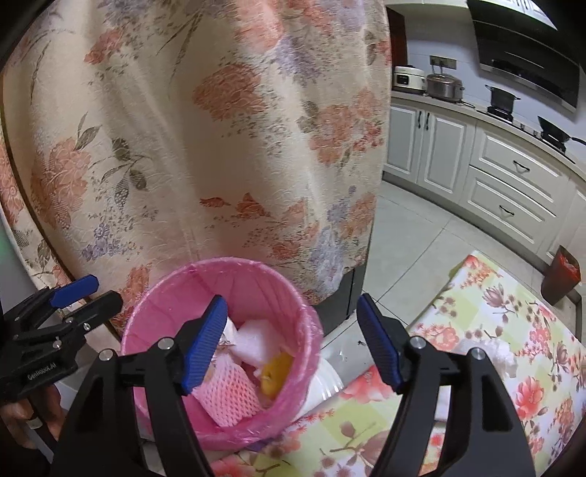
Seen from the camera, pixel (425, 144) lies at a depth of 130.6 cm.
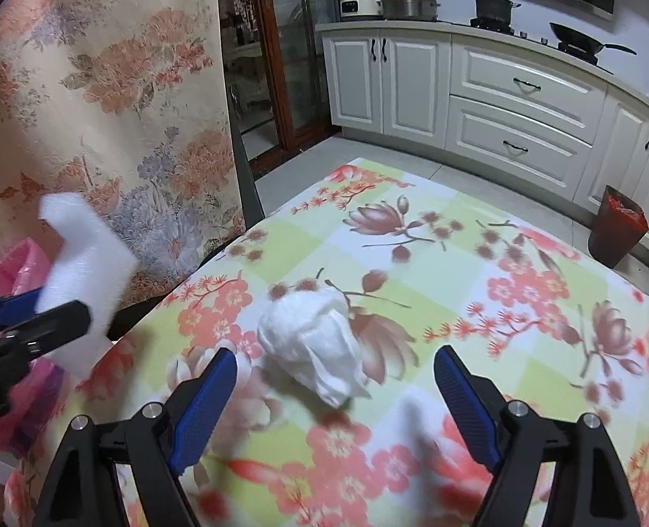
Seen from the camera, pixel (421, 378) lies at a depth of 14.4 cm.
